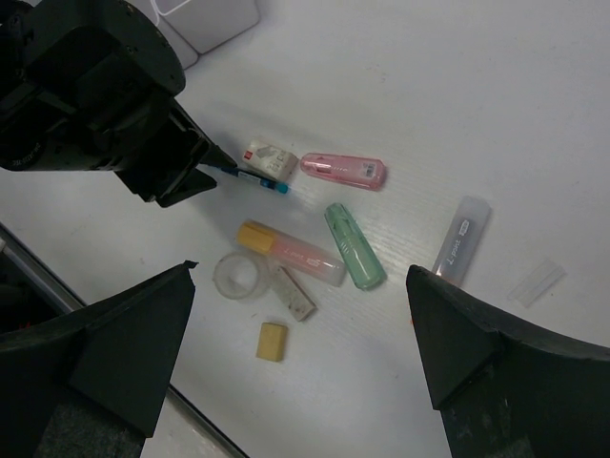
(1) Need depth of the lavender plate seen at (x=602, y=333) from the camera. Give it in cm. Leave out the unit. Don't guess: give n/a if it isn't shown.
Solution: n/a
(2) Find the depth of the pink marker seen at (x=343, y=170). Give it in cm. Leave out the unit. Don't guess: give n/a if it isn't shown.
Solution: 35.4
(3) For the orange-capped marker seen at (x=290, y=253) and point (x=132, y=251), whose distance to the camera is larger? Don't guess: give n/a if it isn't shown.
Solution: point (x=132, y=251)
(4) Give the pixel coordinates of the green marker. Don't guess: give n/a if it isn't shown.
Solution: (x=355, y=247)
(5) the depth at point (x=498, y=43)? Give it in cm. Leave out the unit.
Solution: 33.9
